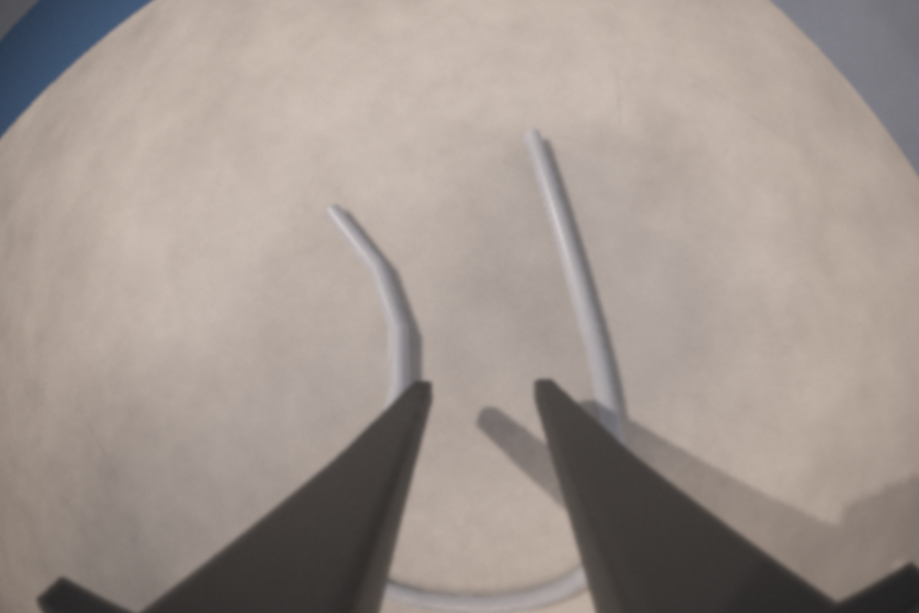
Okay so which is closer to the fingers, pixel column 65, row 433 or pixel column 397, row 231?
pixel column 397, row 231
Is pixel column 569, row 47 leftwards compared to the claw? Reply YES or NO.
NO
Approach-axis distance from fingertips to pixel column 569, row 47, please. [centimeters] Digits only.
7
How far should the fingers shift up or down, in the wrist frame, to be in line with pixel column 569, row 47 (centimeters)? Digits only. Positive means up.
13
